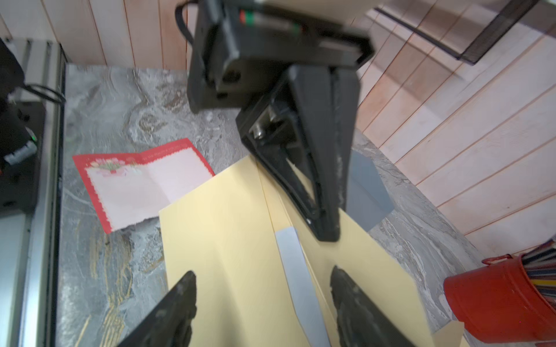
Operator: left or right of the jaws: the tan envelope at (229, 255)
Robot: Left.
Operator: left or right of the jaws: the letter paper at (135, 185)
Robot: Left.
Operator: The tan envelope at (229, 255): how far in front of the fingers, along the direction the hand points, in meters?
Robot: Roughly 0.034 m.
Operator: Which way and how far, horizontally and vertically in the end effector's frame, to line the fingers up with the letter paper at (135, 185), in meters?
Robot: Left 0.192 m, down 0.055 m.
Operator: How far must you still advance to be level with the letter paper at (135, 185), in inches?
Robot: Roughly 7.0 in.
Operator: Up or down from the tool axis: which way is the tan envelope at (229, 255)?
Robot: Down.
